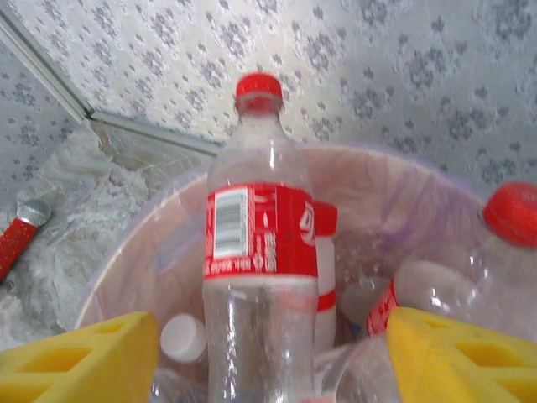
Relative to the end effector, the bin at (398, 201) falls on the right.
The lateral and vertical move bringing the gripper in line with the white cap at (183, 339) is 6.3 cm to the left and 11.9 cm down.
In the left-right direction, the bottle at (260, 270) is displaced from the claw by 0.5 cm to the left.
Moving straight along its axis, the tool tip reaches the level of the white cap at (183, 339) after 10.2 cm.
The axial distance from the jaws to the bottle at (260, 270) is 5.4 cm.
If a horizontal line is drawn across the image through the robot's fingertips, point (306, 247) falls above it.
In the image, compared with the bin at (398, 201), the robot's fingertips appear lower.
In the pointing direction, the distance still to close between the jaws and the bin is 13.8 cm.
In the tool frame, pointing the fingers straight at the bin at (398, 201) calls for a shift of 9.0 cm to the right and 2.5 cm down.
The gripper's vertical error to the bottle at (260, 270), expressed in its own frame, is 2.1 cm down.
